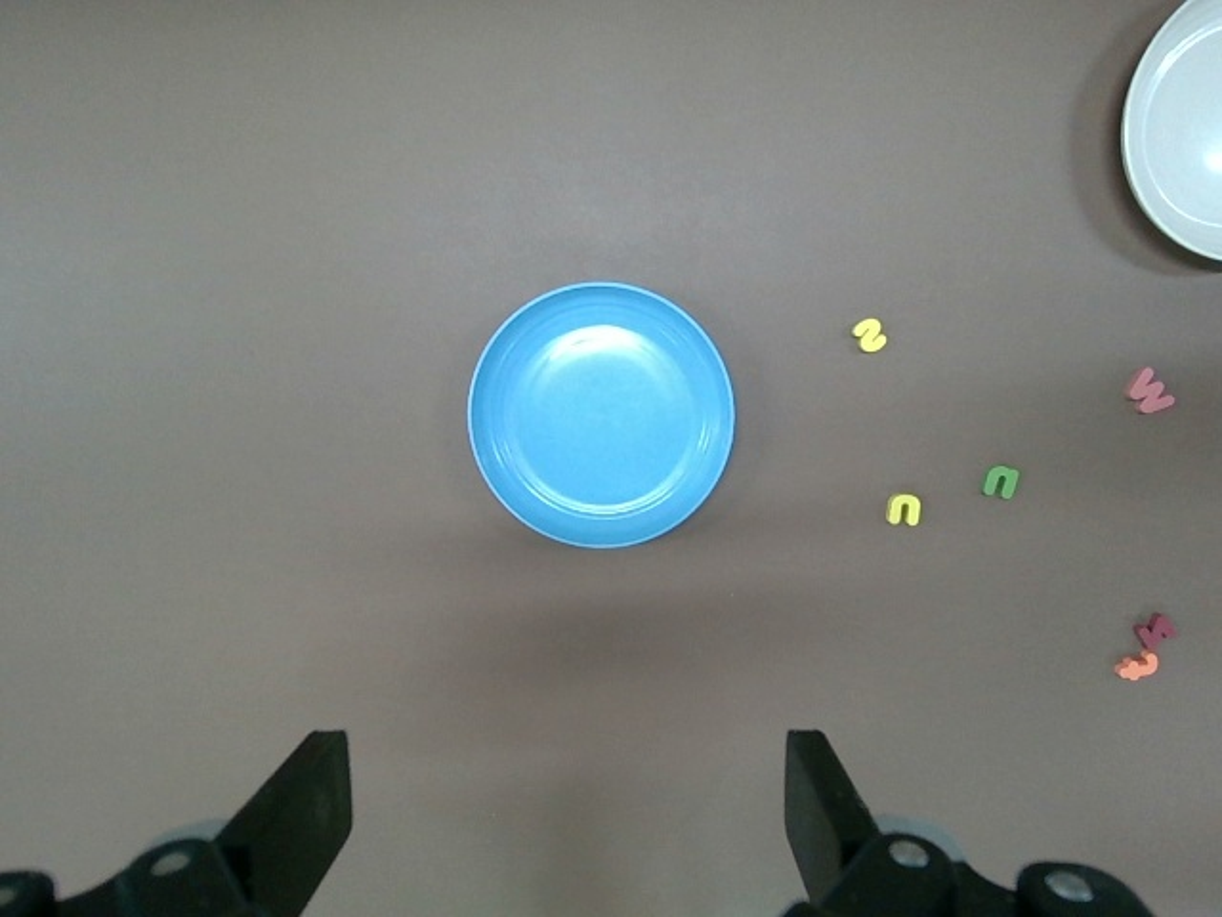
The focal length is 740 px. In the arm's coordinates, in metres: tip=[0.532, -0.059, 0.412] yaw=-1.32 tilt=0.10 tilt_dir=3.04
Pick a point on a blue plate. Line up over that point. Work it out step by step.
Blue plate: pixel (600, 409)
Spot straight below the gripper: (621, 451)
Error right in the image ≈ -0.016 m
Error up in the image ≈ 0.032 m
Image right, in the arm's axes = (cos(yaw), sin(yaw)) = (cos(-1.32), sin(-1.32)) = (0.248, -0.969)
Image up, in the arm's axes = (-sin(yaw), cos(yaw)) = (0.969, 0.248)
Move = error right × image right + error up × image up = -0.016 × (0.248, -0.969) + 0.032 × (0.969, 0.248) = (0.027, 0.023) m
Target = tip + move = (0.532, -0.059) + (0.027, 0.023) = (0.559, -0.036) m
Length of the move = √(0.027² + 0.023²) = 0.035 m
Lined up to begin with (within 0.02 m)? 0.035 ≥ 0.02, so no
